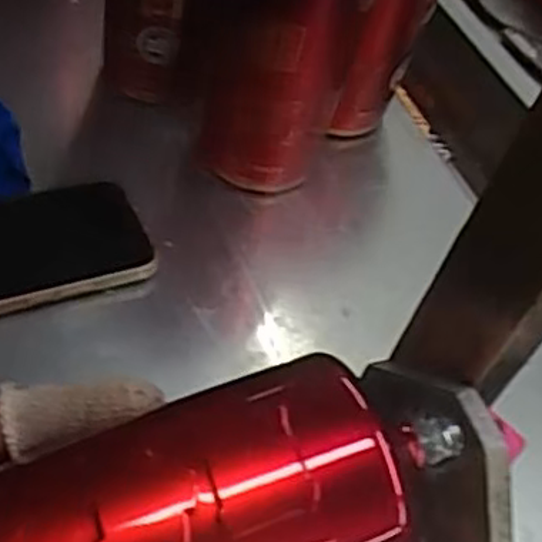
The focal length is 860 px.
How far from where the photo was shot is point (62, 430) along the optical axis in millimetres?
299

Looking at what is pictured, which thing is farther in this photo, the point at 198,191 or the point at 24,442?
the point at 198,191

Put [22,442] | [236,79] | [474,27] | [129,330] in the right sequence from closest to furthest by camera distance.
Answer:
[22,442]
[129,330]
[236,79]
[474,27]

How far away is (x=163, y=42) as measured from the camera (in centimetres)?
54.4

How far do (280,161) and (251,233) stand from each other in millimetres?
47

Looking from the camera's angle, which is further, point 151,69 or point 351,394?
point 151,69

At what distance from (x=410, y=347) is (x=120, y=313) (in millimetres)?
189

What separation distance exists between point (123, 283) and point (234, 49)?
0.513ft

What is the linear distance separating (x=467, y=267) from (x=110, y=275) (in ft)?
0.703

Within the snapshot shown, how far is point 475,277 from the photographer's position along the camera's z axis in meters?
0.308

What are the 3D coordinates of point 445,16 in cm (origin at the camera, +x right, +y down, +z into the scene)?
(12.6, -18.5, 63.4)

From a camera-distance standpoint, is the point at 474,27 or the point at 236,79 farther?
the point at 474,27

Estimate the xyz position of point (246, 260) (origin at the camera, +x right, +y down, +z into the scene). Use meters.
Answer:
(-0.015, -0.007, 0.519)

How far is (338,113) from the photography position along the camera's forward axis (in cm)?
58.8

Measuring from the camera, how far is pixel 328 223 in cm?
55.7

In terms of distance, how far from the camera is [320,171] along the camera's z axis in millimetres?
569

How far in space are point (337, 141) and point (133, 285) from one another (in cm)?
20.4

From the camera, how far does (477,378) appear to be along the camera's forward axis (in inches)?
12.32

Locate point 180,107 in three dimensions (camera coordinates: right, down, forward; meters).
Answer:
(-0.059, -0.107, 0.558)

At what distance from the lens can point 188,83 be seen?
1.797ft

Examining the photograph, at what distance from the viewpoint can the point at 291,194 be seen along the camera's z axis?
0.555 metres

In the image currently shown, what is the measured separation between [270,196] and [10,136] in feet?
0.545

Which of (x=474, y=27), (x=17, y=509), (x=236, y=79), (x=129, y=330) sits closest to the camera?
(x=17, y=509)
